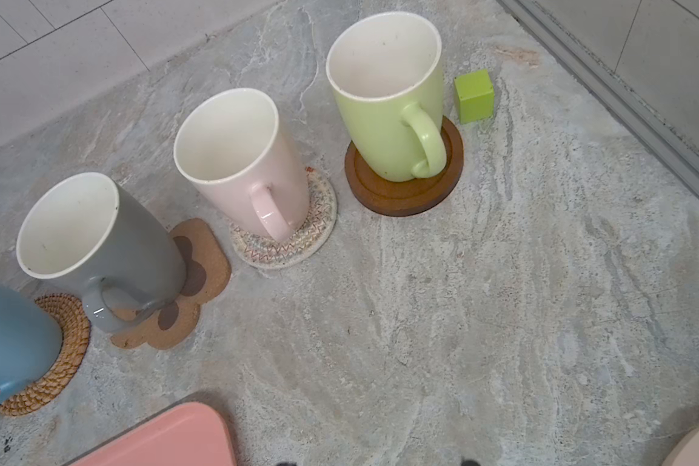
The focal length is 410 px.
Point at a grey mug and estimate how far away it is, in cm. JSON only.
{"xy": [103, 272], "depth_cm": 28.3}
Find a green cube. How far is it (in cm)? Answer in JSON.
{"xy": [475, 90], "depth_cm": 36.0}
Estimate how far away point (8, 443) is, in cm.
34.9
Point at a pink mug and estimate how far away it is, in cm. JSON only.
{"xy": [220, 130], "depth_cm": 32.2}
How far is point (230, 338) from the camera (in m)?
0.345
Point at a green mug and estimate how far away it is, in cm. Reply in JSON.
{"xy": [386, 77], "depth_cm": 33.3}
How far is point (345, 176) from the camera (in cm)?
39.0
